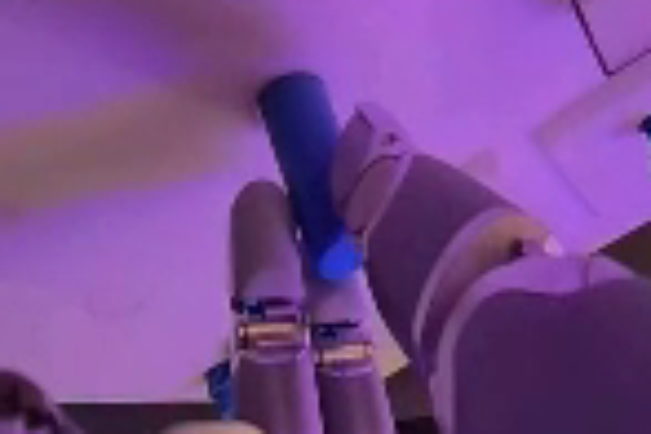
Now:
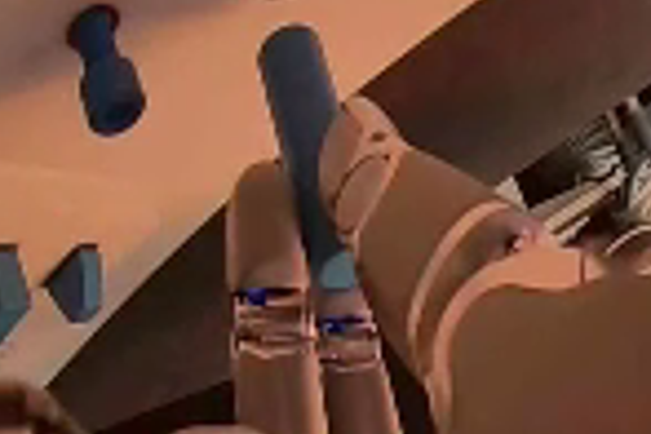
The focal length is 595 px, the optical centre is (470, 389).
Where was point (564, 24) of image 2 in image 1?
out of view
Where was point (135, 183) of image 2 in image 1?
[587, 212]
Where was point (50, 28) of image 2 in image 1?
[632, 106]
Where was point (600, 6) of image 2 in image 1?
out of view
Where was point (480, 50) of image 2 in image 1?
out of view
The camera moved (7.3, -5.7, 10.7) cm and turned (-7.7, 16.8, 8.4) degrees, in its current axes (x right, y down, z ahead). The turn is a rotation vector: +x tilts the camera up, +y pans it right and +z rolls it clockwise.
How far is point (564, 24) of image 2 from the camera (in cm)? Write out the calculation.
In image 1: out of view, so can't triangulate
Depth: about 31.7 cm
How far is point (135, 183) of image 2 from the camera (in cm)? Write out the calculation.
In image 1: (587, 212)
Lens distortion: too large to triangulate
Depth: about 17.8 cm
